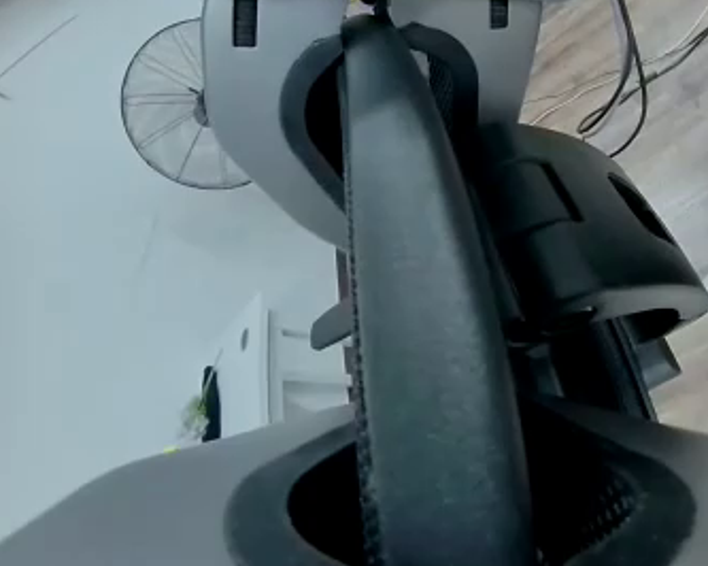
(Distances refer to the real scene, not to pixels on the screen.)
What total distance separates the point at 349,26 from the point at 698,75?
1652 millimetres

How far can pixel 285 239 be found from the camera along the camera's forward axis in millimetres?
2192

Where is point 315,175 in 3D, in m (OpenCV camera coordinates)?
(-0.016, -0.040, 0.122)

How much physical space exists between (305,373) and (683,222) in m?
1.825

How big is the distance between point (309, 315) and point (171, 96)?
142.2cm

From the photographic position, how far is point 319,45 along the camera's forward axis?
0.089 metres

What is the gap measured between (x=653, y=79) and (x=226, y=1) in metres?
1.688

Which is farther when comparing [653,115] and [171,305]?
[171,305]

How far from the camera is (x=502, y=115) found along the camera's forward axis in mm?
107

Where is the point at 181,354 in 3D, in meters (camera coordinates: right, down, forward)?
(-0.785, 0.325, 1.477)

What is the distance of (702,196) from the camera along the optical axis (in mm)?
661

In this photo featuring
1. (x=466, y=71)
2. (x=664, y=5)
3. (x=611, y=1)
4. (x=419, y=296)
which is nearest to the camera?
(x=419, y=296)

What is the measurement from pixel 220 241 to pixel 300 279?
0.533 metres

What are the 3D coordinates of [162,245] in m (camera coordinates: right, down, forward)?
(-0.983, -0.165, 1.636)

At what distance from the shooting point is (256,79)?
9.7 cm

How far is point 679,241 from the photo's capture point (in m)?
0.734

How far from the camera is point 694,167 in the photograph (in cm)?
68.7

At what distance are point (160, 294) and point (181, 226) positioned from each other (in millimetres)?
408

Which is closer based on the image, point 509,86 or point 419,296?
point 419,296

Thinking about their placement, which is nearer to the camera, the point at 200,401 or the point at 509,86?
the point at 509,86

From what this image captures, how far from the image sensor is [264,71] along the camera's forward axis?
95mm

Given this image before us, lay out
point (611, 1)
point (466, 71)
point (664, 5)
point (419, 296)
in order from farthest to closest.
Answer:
1. point (611, 1)
2. point (664, 5)
3. point (466, 71)
4. point (419, 296)

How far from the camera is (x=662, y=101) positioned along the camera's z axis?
785mm
